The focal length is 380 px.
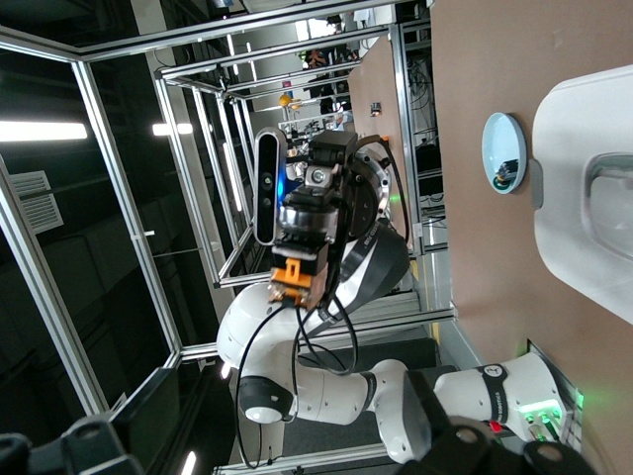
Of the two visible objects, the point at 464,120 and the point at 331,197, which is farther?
the point at 464,120

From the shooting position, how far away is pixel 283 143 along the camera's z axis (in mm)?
364

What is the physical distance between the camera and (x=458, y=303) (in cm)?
147.1

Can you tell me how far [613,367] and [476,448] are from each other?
0.715 m

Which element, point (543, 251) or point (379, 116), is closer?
point (543, 251)

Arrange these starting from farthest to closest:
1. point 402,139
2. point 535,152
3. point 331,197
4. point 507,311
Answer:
point 402,139
point 507,311
point 535,152
point 331,197

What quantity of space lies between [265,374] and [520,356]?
2.162 feet

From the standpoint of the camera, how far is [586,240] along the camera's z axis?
414 millimetres

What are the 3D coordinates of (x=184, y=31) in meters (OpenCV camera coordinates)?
(-0.457, -0.706, 1.288)

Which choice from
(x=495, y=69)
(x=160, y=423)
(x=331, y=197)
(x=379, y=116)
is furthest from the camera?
(x=379, y=116)

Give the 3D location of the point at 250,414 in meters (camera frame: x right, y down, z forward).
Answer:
(-0.104, 0.266, 0.578)

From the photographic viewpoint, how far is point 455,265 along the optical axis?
143.8 cm

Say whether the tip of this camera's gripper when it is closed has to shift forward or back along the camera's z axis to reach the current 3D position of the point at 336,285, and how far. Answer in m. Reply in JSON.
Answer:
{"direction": "forward", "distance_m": 0.263}

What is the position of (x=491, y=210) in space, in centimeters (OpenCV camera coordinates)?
(46.3, -7.7, 102.6)

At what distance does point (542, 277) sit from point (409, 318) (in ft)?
2.679

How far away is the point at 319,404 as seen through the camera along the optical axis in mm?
714

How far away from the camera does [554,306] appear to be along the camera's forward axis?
78.6 cm

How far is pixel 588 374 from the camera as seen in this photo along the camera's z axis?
70.4 centimetres

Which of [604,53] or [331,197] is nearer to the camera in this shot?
[331,197]

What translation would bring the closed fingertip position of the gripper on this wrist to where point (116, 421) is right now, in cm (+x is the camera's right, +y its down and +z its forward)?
(-5.0, -0.5, -4.9)

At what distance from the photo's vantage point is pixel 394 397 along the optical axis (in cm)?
78.7

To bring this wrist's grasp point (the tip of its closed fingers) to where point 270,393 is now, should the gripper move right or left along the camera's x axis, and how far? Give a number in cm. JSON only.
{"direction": "left", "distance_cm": 6.2}

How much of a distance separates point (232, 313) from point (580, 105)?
49.7cm

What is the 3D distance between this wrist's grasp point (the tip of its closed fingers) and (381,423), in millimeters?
702

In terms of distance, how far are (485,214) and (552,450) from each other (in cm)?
106.3

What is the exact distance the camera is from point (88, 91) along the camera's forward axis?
1271mm

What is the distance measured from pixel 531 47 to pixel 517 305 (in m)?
0.587
